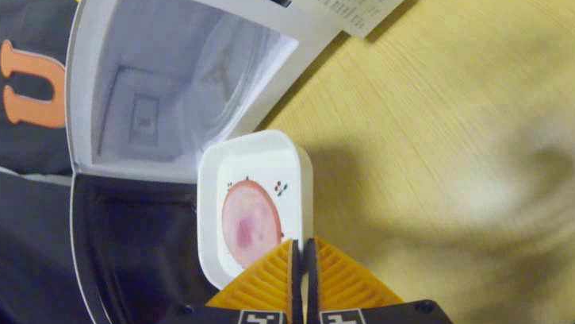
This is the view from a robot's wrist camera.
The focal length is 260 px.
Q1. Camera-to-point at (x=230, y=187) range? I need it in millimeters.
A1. 242 millimeters from the camera.

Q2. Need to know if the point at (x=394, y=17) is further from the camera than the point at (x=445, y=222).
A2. yes

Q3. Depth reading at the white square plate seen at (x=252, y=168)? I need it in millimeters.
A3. It's about 221 millimeters away.

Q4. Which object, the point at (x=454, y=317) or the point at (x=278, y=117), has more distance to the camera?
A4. The point at (x=278, y=117) is the farther one.

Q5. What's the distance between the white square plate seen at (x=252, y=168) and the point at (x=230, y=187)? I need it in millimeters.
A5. 39 millimeters or so.

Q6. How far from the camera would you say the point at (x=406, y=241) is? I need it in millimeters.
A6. The camera is 192 millimeters from the point at (x=406, y=241).

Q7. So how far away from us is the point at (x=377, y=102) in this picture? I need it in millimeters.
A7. Around 224 millimeters.

